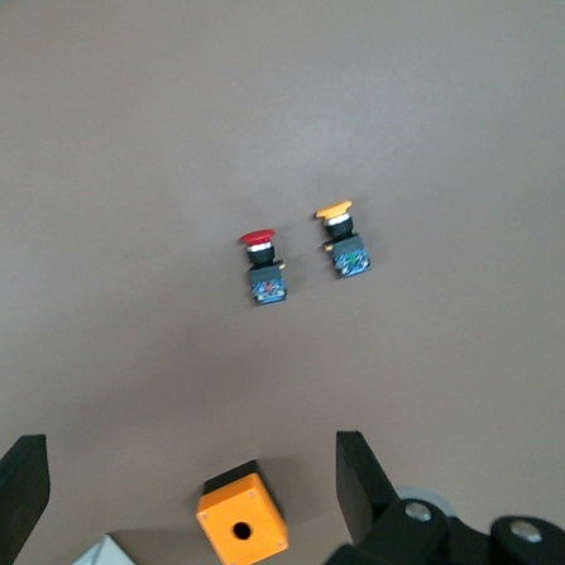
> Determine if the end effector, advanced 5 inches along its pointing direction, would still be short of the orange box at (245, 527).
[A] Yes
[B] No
A
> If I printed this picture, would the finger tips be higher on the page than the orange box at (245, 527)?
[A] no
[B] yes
B
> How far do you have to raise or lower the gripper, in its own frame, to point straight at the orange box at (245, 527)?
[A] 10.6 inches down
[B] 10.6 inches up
A
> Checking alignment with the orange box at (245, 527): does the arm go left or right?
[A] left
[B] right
B
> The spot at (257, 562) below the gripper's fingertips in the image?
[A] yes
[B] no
A
